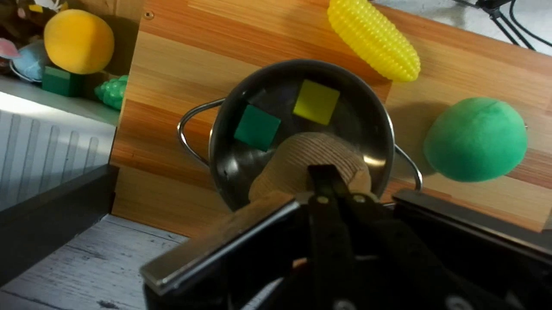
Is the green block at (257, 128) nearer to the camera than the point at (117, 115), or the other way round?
The green block at (257, 128)

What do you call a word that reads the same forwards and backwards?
A palindrome

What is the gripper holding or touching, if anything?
It seems to be at a tan, ridged object in the metal pan.

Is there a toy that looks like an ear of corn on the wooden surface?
Yes, a yellow one

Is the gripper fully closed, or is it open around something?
Hard to tell from this view

